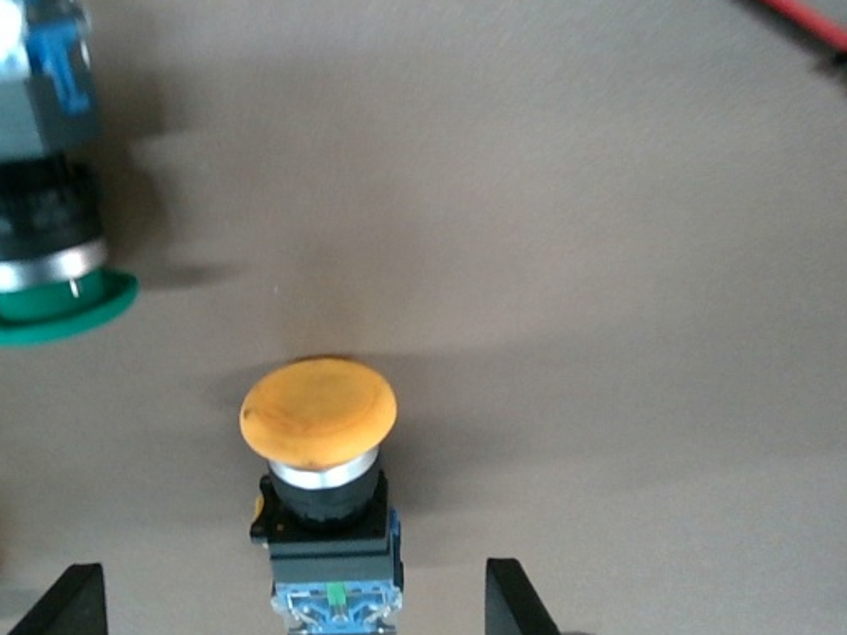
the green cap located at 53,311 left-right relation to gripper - Left.
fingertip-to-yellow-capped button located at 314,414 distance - 44mm.
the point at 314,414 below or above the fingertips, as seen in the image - Above.
